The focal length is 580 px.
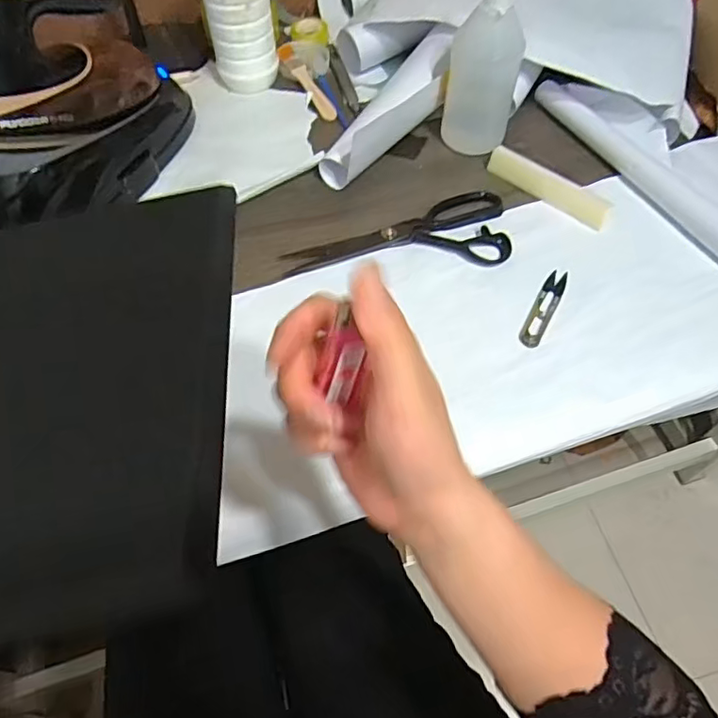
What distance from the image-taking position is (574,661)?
0.993 feet

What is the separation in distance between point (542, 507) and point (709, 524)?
34.1 centimetres

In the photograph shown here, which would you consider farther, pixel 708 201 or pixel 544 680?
pixel 708 201

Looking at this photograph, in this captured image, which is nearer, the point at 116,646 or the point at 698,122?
the point at 116,646

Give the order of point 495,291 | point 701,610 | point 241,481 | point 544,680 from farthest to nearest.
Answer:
point 701,610 → point 495,291 → point 241,481 → point 544,680

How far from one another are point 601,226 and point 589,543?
0.768m

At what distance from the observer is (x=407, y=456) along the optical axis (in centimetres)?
25.0

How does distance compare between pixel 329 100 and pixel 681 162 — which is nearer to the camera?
pixel 681 162

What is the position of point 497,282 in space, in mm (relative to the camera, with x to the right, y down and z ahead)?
(145, -80, 608)

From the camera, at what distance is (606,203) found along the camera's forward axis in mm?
638

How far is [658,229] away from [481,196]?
19.4 cm

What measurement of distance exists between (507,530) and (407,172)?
1.670 feet

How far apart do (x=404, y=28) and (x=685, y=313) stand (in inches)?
19.08

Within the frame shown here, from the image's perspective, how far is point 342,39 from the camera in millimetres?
756

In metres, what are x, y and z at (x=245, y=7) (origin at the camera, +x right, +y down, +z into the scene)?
(-0.132, -0.408, 0.676)

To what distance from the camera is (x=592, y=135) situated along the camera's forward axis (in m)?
0.697

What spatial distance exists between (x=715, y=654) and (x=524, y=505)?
41.7 centimetres

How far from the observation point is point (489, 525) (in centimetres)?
28.3

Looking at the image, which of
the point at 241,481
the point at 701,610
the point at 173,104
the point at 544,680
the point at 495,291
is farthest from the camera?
the point at 701,610

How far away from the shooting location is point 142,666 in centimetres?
48.5

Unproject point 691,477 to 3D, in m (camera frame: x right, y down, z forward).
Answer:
(0.697, 0.248, 1.222)

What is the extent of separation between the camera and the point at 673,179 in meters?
0.651

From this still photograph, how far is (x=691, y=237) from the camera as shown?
615 mm
